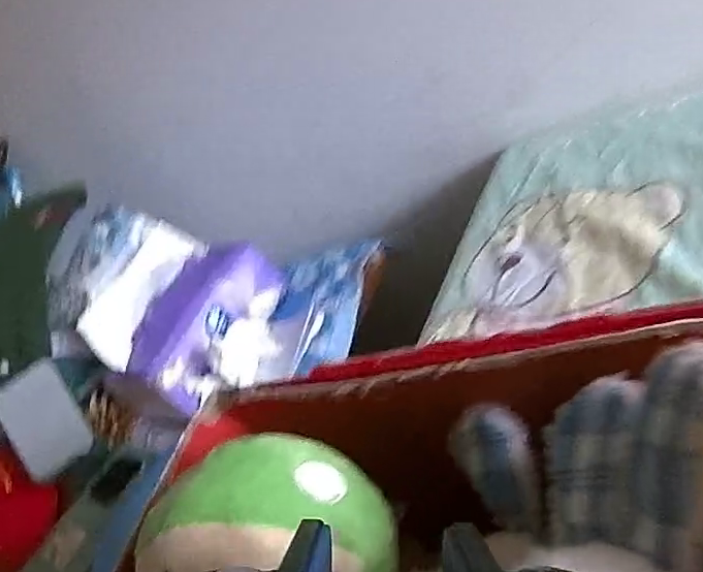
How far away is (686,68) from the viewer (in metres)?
0.523

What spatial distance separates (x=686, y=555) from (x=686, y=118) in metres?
0.445

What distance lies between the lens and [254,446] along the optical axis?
21.6cm

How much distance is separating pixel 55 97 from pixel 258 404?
0.626 meters

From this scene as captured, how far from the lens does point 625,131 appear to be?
54.7cm

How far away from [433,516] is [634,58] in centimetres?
39.9

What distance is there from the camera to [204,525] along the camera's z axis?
195 millimetres

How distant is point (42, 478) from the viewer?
56.0 centimetres

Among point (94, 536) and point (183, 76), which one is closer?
point (94, 536)

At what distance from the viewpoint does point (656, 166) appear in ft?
1.599

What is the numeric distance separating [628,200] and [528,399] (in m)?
0.285

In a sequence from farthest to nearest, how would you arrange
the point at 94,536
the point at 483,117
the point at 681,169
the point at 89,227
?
the point at 89,227
the point at 483,117
the point at 94,536
the point at 681,169

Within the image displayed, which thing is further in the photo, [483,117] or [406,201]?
[406,201]

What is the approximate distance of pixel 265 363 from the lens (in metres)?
0.589

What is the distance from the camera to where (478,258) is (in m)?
0.528

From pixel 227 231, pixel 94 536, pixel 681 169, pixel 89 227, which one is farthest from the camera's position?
pixel 227 231

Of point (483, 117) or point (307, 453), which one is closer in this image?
point (307, 453)

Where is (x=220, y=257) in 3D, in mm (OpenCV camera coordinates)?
(-112, -25, 653)

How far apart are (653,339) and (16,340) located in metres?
0.579

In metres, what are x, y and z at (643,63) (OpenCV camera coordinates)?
(0.218, -0.172, 0.537)

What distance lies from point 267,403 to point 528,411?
0.354ft

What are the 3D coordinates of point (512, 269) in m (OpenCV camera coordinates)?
(0.104, -0.011, 0.492)

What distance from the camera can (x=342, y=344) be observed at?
1.913 feet
